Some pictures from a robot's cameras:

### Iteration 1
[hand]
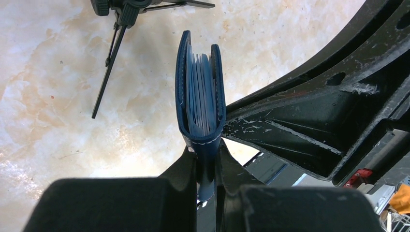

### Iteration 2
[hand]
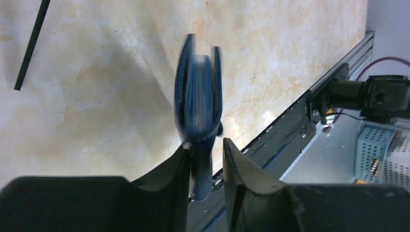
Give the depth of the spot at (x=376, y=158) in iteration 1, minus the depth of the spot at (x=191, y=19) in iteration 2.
-10.3 centimeters
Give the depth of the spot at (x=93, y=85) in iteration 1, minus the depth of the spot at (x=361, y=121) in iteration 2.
-49.6 centimeters
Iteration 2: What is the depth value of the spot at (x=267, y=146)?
35.0 centimeters
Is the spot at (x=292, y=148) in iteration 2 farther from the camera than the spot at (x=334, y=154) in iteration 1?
yes
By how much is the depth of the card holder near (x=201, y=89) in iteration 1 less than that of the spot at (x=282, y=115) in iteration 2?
26.2 centimeters
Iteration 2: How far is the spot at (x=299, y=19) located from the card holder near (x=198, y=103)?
32.4 centimeters
